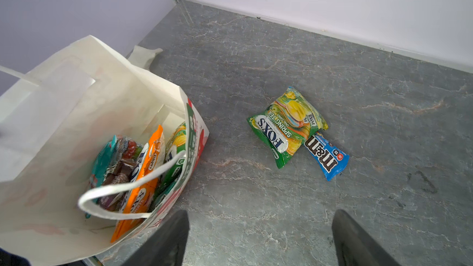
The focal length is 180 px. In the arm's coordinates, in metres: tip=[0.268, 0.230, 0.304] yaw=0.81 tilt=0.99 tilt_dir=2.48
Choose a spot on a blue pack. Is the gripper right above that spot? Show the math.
Blue pack: at (326, 156)
Going straight down, the gripper lands at: (278, 224)
Gap right in the picture ≈ 0.102 m
Gap up in the picture ≈ 0.111 m
Picture right, in the arm's axes = (cos(yaw), sin(yaw)) = (cos(0.81), sin(0.81)) = (0.689, 0.724)
Picture up, in the arm's axes = (-sin(yaw), cos(yaw)) = (-0.724, 0.689)
Move = gap right * picture right + gap up * picture up = 0.102 * (0.689, 0.724) + 0.111 * (-0.724, 0.689) = (-0.010, 0.150) m
New position = tip + move = (0.268, 0.230) + (-0.010, 0.150) = (0.258, 0.380) m
Distance to move = sqrt((-0.010)^2 + 0.150^2) = 0.150 m
Lined up (within 0.02 m)? 0.150 >= 0.02, so no
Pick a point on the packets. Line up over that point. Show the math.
Packets: at (131, 167)
Going straight down, the gripper lands at: (278, 224)
Gap right in the picture ≈ -0.192 m
Gap up in the picture ≈ 0.063 m
Picture right, in the arm's axes = (cos(yaw), sin(yaw)) = (cos(0.81), sin(0.81)) = (0.689, 0.724)
Picture up, in the arm's axes = (-sin(yaw), cos(yaw)) = (-0.724, 0.689)
Move = gap right * picture right + gap up * picture up = -0.192 * (0.689, 0.724) + 0.063 * (-0.724, 0.689) = (-0.178, -0.096) m
New position = tip + move = (0.268, 0.230) + (-0.178, -0.096) = (0.090, 0.134) m
Distance to move = sqrt((-0.178)^2 + (-0.096)^2) = 0.202 m
Lined up already (within 0.02 m)? 0.202 >= 0.02, so no
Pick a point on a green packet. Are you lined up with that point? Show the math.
Green packet: at (287, 125)
Going straight down, the gripper lands at: (278, 224)
Gap right in the picture ≈ 0.029 m
Gap up in the picture ≈ 0.171 m
Picture right, in the arm's axes = (cos(yaw), sin(yaw)) = (cos(0.81), sin(0.81)) = (0.689, 0.724)
Picture up, in the arm's axes = (-sin(yaw), cos(yaw)) = (-0.724, 0.689)
Move = gap right * picture right + gap up * picture up = 0.029 * (0.689, 0.724) + 0.171 * (-0.724, 0.689) = (-0.104, 0.139) m
New position = tip + move = (0.268, 0.230) + (-0.104, 0.139) = (0.164, 0.369) m
Distance to move = sqrt((-0.104)^2 + 0.139^2) = 0.174 m
Lined up (within 0.02 m)? 0.174 >= 0.02, so no
